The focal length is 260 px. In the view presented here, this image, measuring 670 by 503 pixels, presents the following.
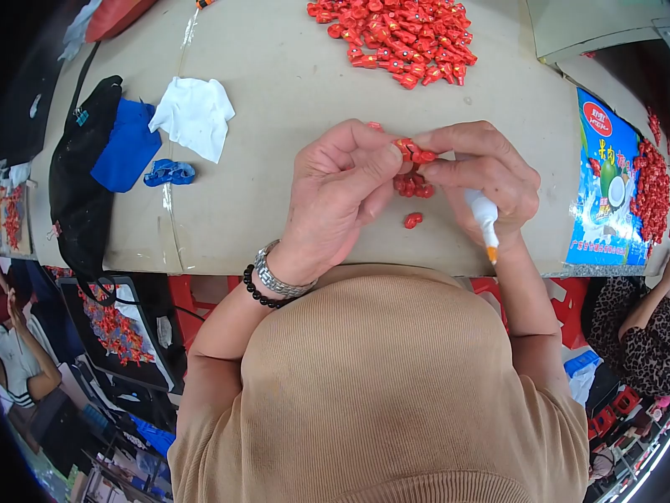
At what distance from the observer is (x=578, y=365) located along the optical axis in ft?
3.493

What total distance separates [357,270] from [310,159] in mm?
138

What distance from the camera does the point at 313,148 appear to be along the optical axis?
0.173 metres

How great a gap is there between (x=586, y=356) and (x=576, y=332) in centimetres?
119.5

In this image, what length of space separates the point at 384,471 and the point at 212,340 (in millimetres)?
219

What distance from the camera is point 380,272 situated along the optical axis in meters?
0.274

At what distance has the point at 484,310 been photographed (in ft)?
0.657

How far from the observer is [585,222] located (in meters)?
0.260

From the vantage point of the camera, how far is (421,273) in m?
0.267

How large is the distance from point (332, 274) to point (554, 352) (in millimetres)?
293

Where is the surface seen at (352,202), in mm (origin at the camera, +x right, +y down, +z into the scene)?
(11, -32, 169)

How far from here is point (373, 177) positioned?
0.168 meters

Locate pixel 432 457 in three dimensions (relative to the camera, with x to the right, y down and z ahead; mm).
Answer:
(55, 127, 112)

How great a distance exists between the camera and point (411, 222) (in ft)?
0.853

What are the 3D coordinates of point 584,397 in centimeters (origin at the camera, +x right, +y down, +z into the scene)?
(197.3, 118.9, 105.8)

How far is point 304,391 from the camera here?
165 mm
